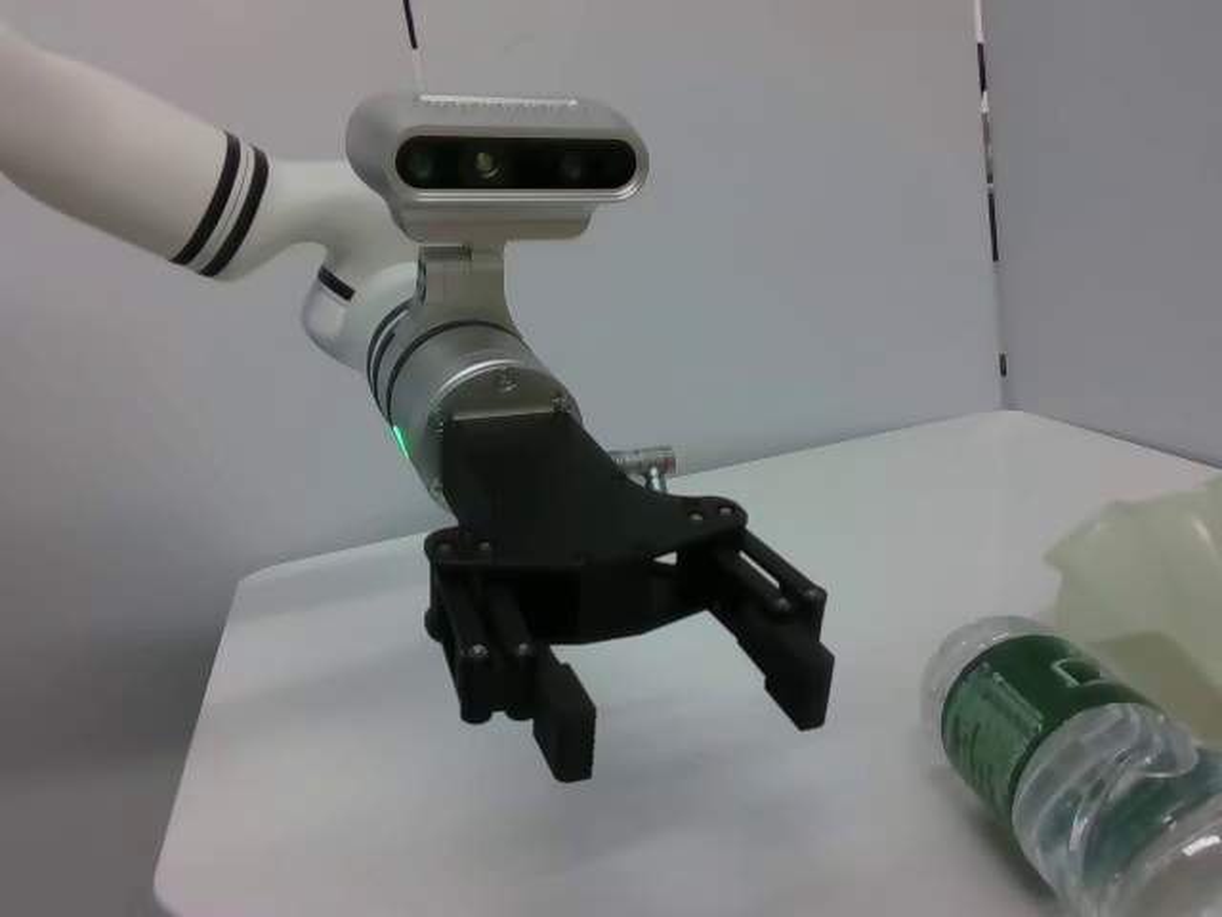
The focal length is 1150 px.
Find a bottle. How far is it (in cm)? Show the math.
Location: (1070, 755)
Opposite edges: (1023, 857), (1142, 698)
Size in pixels = √((1142 - 1023)² + (857 - 698)²) = 199 px
True size ≈ 5.8 cm
Depth = focal length · true size / size in pixels = 1150 · 5.8 / 199 = 33.5 cm
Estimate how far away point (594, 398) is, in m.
0.867
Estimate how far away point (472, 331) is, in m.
0.379
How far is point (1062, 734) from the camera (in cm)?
33.4
